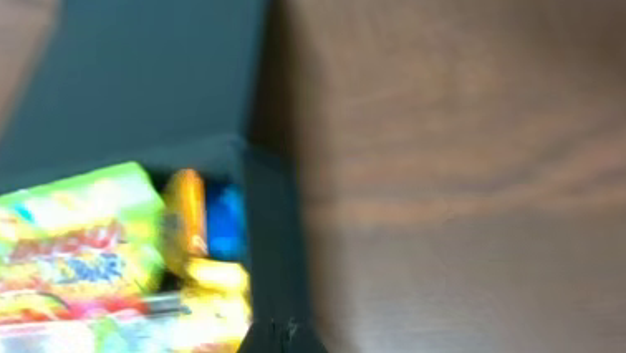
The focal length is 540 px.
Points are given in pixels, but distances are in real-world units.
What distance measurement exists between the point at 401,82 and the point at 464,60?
0.125ft

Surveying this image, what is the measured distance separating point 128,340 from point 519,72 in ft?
0.869

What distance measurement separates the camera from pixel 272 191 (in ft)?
1.005

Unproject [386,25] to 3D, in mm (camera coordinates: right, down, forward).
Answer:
(46, -95, 341)

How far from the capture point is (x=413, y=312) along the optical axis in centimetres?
31.2

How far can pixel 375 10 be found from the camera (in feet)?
1.131

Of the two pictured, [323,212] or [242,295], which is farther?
[323,212]

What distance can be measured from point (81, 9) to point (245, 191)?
259 mm

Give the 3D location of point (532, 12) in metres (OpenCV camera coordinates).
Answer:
(0.125, -0.094, 0.314)

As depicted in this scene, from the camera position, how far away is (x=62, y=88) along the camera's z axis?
35.7cm

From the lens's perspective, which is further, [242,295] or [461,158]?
[461,158]

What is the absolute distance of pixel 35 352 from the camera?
0.983ft

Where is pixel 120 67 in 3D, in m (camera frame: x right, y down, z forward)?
(-0.129, -0.073, 0.348)

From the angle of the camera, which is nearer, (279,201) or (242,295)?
(242,295)

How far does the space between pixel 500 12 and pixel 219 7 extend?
174 millimetres

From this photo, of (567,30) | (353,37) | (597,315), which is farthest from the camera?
(353,37)

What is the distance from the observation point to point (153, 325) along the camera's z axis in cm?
29.2

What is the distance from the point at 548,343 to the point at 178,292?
0.655 ft

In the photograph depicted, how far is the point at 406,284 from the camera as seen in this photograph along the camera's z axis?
0.315 metres

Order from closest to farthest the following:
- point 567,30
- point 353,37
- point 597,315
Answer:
1. point 597,315
2. point 567,30
3. point 353,37

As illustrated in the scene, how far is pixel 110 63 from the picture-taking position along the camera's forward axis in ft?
1.158

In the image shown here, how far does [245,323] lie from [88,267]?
100mm

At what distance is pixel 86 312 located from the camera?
0.975 ft
